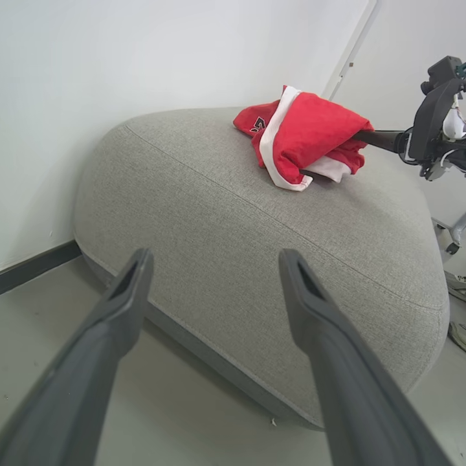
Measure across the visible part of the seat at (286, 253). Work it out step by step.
Real span ≈ 52.8 cm
Opposite edges: (113, 128), (435, 361)
Apparent span = √((435 − 113)² + (361 − 128)²) = 397 px
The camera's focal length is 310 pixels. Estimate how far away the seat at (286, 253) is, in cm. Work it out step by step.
Distance from the camera = focal length × real span / apparent span = 310 × 52.8 / 397 = 41.2 cm
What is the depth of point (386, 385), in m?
0.066
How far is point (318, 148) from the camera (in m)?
0.397
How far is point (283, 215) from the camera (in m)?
0.390
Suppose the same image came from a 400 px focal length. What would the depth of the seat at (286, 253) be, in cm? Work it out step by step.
Distance from the camera = focal length × real span / apparent span = 400 × 52.8 / 397 = 53.2 cm
